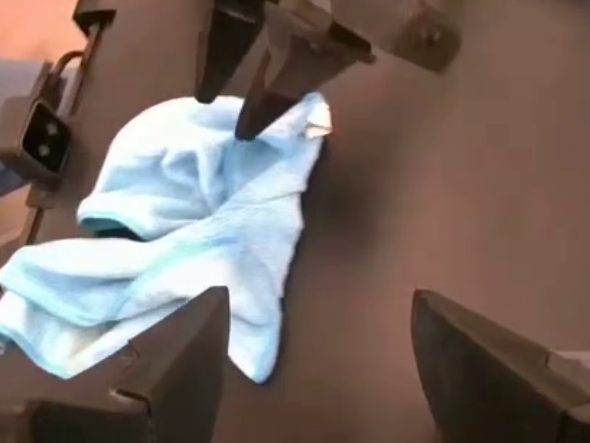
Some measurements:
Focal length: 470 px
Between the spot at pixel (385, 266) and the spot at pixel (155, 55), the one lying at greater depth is the spot at pixel (155, 55).
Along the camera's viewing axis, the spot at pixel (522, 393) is 0.066m out.
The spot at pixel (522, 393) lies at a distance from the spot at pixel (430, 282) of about 0.232m.
